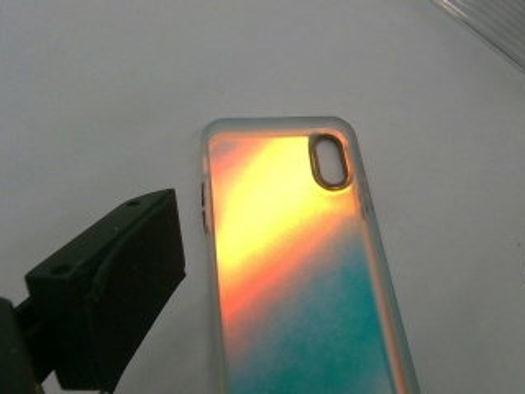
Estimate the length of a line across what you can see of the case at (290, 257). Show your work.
Actual size ≈ 7.8 cm
Edge pixels: (209, 262), (382, 252)
Apparent size = √((382 - 209)² + (262 - 252)²) = 173 px
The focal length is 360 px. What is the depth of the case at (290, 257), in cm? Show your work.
Distance = focal length · actual size / apparent size = 360 · 7.8 / 173 = 16.2 cm
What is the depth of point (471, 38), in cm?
25.2
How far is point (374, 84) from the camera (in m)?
0.211
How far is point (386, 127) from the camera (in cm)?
19.9
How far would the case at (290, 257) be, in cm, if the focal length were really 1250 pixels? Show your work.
Distance = focal length · actual size / apparent size = 1250 · 7.8 / 173 = 56.4 cm
